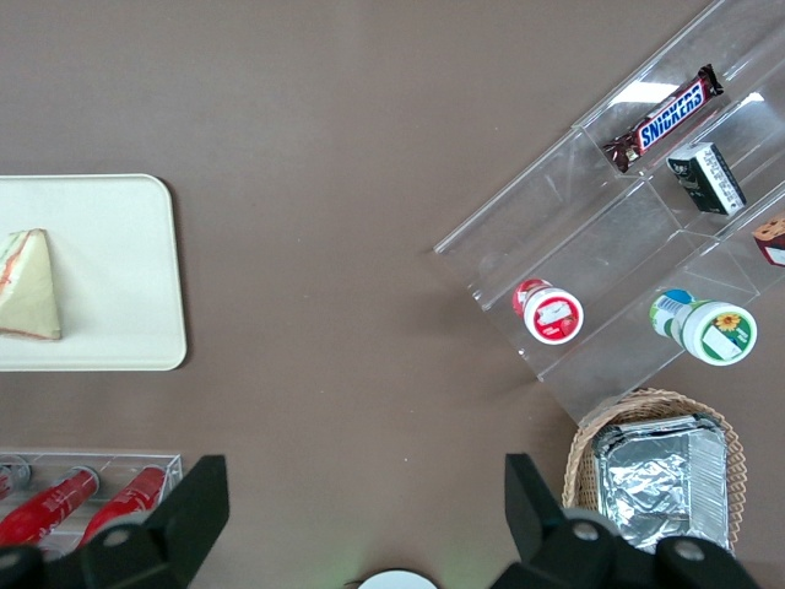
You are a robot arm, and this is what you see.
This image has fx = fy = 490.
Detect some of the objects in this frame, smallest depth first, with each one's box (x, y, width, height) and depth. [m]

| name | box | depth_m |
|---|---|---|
| white plastic bottle | [511, 279, 73, 66] | 0.429 |
| clear plastic bin | [538, 239, 221, 182] | 0.573 |
| clear plastic bin | [437, 130, 193, 180] | 0.581 |
| clear plastic organizer | [434, 0, 351, 421] | 0.594 |
| wicker basket | [562, 389, 185, 158] | 0.616 |

